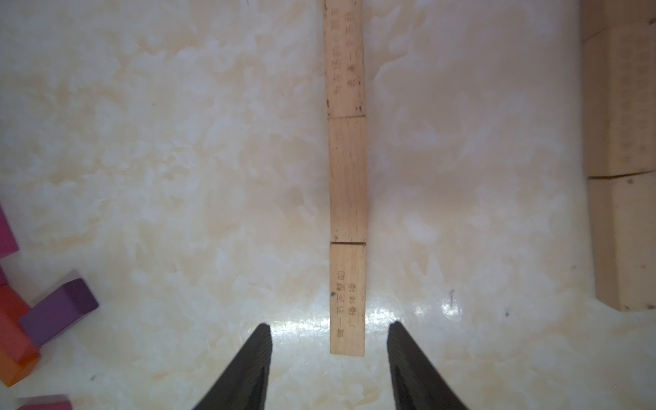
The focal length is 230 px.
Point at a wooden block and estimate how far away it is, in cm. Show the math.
Position in the image: (347, 254)
Endpoints: (346, 355), (348, 244)
Span in pixels = sqrt((348 - 346)^2 + (355 - 244)^2) = 111 px
Physical span: about 7.5 cm
Depth = focal length * physical span / span in pixels = 230 * 7.5 / 111 = 15.5 cm
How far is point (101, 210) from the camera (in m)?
0.192
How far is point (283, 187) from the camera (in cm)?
17.0
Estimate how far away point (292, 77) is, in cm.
16.1
